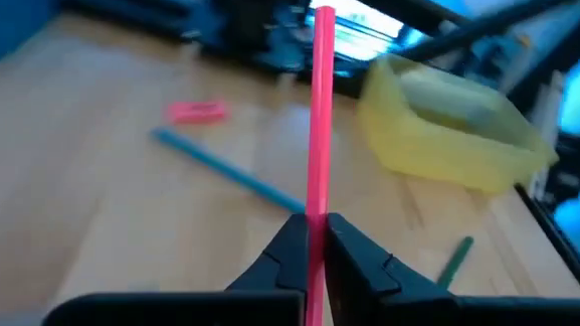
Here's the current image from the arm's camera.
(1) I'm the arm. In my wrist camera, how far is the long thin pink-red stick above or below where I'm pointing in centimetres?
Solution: up: 2.8
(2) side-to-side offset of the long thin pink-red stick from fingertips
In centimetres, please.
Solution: left: 0.1
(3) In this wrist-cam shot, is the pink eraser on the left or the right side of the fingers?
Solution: left
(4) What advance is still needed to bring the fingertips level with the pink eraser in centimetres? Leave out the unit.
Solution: 18.5
